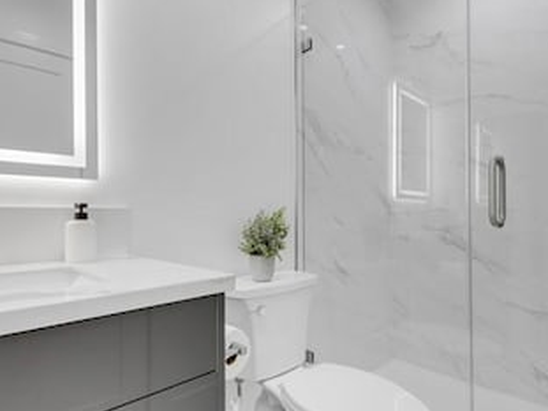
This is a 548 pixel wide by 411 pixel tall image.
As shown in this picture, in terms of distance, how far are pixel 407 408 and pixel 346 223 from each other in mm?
1034

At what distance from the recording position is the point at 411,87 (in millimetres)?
2131

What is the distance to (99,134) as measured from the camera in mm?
1191

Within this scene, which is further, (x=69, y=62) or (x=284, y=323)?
(x=284, y=323)

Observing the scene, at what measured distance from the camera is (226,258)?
150 cm

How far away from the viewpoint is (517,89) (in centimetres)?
189

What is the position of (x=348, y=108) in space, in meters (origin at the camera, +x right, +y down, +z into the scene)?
(0.36, -0.48, 2.05)

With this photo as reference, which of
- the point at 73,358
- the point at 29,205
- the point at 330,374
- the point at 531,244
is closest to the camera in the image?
the point at 73,358

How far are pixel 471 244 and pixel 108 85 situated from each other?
169 centimetres

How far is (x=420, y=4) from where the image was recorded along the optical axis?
2.13 meters

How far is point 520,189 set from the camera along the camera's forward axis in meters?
1.87

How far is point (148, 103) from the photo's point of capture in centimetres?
130

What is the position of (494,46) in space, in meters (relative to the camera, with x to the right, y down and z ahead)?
(1.02, -0.73, 1.93)

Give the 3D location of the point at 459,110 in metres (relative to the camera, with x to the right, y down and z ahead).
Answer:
(0.88, -0.45, 1.99)

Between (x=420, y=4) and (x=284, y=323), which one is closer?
(x=284, y=323)

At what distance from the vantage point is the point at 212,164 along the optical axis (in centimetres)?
147

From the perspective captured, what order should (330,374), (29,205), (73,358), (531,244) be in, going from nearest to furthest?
(73,358), (29,205), (330,374), (531,244)

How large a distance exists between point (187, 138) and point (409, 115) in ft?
4.05

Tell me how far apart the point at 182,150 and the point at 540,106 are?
1575 mm

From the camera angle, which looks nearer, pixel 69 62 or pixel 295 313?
pixel 69 62

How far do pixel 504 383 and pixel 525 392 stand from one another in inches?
3.3

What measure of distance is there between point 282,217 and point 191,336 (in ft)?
2.70

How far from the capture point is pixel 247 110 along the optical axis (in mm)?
1616
